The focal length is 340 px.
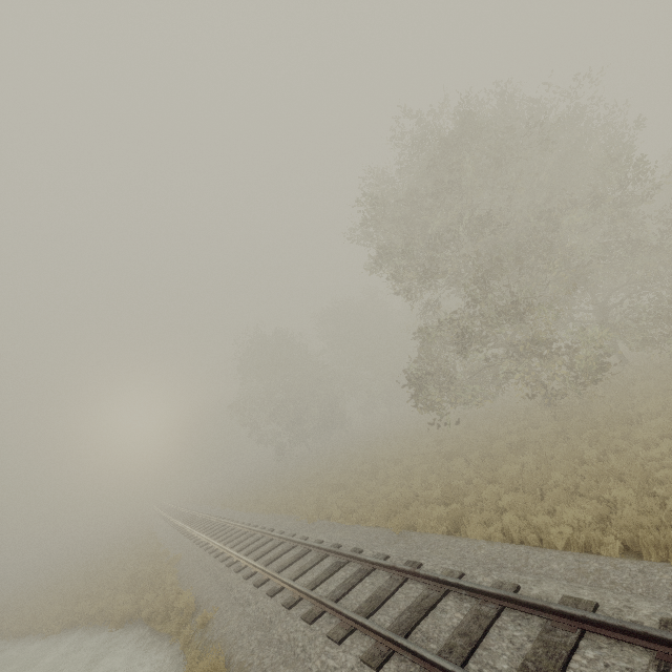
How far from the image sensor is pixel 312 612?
7.61 meters

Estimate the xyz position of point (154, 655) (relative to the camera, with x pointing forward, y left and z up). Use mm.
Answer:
(10391, 5601, -9887)

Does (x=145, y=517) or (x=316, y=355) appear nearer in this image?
(x=316, y=355)

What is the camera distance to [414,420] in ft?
111

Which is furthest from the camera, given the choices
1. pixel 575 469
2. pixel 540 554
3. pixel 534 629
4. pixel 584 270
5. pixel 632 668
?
pixel 584 270

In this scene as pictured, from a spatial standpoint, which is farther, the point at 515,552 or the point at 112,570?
the point at 112,570

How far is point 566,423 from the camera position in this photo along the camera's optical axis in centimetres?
1357

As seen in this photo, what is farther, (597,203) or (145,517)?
(145,517)

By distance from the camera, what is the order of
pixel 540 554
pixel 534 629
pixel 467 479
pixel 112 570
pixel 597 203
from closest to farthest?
pixel 534 629 → pixel 540 554 → pixel 467 479 → pixel 597 203 → pixel 112 570

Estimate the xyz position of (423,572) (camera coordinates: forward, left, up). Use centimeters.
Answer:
(702, -183, -495)

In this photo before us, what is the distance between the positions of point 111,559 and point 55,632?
41.4ft

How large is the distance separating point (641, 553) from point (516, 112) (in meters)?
20.1

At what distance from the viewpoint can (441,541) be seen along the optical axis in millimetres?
8828

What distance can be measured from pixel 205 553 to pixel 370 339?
31.9 m

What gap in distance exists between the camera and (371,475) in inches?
763

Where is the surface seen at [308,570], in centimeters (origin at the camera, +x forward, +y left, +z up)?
(990, 82, -691)

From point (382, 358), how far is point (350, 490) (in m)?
28.6

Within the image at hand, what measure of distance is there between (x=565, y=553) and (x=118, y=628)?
16598mm

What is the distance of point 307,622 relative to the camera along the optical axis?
7375 mm
